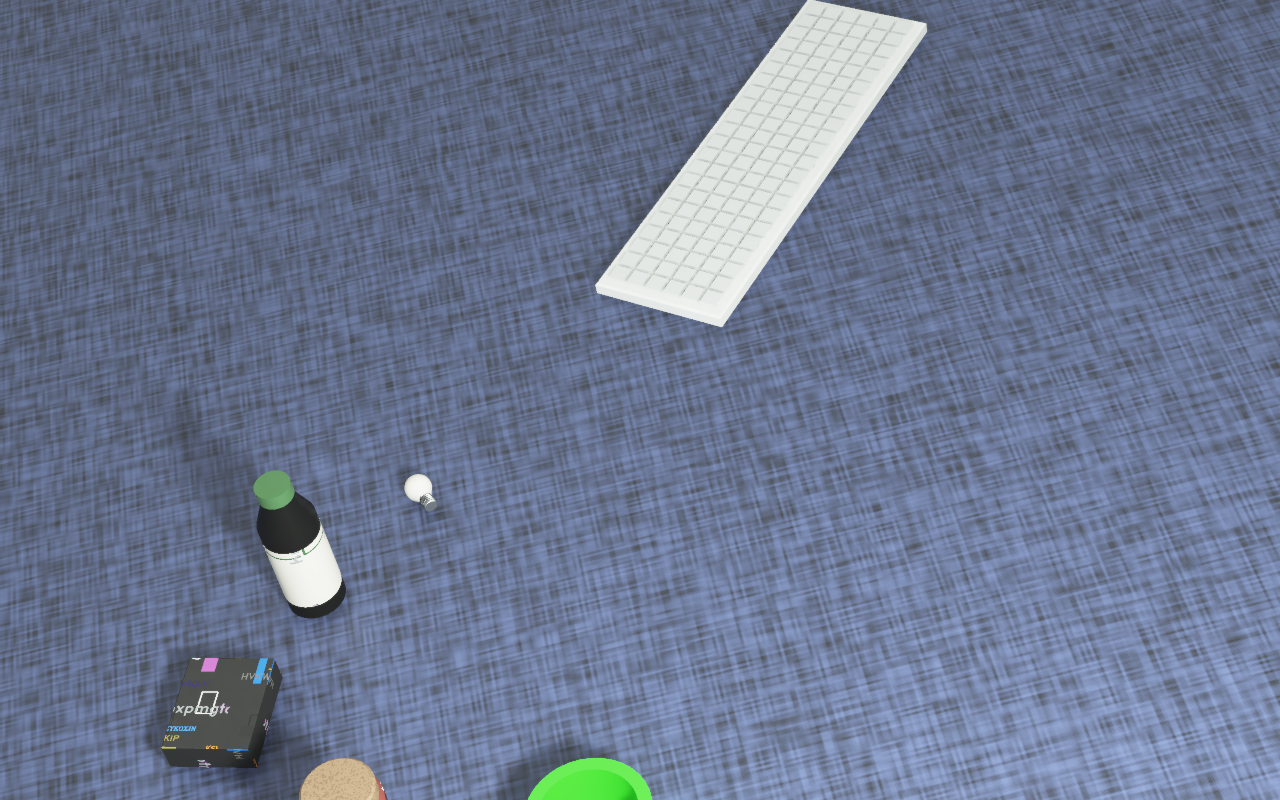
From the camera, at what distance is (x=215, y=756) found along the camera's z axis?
197.3cm

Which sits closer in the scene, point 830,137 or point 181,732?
point 181,732

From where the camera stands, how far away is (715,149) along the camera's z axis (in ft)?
7.79

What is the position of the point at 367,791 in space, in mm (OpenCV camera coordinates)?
(-198, 284, 1823)

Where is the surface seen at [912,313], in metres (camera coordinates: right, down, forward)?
(0.239, -0.076, 2.204)

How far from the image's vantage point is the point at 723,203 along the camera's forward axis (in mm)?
2321

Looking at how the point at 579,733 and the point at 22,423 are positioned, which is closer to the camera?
the point at 579,733

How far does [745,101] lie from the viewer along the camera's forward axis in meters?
2.42

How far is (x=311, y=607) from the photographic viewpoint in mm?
2066

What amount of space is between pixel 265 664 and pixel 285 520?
0.390 feet

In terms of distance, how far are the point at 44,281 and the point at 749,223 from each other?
692 millimetres

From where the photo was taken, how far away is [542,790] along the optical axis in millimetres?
1859

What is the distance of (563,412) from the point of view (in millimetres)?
2192

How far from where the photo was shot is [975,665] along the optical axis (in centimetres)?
193.1

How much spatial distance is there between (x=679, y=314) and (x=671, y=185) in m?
0.16

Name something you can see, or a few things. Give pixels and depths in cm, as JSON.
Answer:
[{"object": "box", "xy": [222, 712], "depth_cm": 198.9}, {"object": "bulb", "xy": [420, 491], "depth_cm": 212.9}]

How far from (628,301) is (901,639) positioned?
1.538 feet

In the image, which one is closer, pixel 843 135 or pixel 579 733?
pixel 579 733
